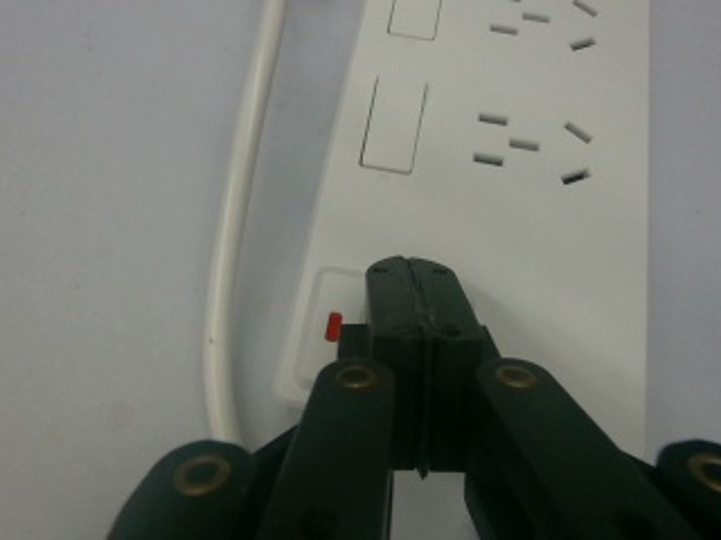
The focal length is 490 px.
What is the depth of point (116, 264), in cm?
14.4
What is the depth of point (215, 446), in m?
0.062
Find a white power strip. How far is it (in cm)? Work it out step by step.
Position in the image: (487, 174)
Edges: (316, 217), (645, 226)
Size in the image = √((645 − 316)² + (226 − 217)²) = 329 px
True size ≈ 8.4 cm
Distance from the camera = focal length × true size / size in the image = 490 × 8.4 / 329 = 12.5 cm
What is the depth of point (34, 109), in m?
0.160
